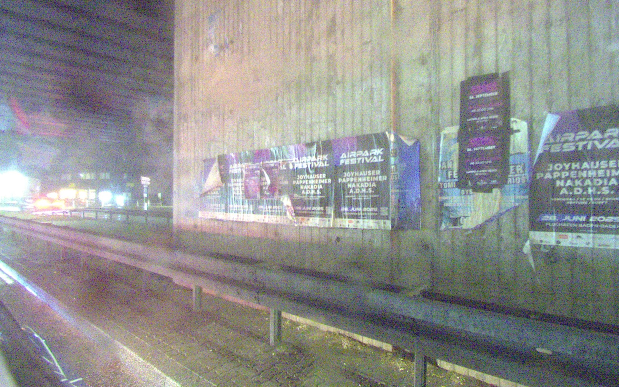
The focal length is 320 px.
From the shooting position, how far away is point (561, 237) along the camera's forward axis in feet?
6.62

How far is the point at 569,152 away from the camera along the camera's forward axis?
2009 millimetres

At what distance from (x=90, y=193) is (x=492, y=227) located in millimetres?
63515

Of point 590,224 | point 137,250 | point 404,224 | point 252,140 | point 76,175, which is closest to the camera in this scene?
point 590,224

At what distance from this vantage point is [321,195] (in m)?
3.20

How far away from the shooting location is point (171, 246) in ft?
30.1

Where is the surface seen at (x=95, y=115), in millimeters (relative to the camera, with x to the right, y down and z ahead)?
(-9089, -3237, 13961)

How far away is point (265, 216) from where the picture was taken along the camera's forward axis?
3.70 meters

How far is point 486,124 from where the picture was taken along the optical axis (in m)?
2.28

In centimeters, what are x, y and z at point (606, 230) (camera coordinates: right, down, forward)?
(177, 22, 189)

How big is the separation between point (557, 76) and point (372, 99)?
1294 mm

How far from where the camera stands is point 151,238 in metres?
11.0

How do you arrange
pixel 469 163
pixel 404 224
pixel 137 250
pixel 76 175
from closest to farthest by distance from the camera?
1. pixel 469 163
2. pixel 404 224
3. pixel 137 250
4. pixel 76 175

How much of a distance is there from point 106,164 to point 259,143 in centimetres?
6345

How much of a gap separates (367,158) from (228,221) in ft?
6.94

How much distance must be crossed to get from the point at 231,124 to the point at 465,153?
9.28 ft

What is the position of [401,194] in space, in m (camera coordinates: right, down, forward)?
(0.82, 0.02, 2.74)

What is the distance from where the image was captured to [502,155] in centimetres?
223

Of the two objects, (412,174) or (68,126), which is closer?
(412,174)

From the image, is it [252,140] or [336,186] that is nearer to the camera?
[336,186]

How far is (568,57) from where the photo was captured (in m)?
2.02

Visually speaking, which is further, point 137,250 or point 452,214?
point 137,250

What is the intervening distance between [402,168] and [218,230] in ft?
8.47
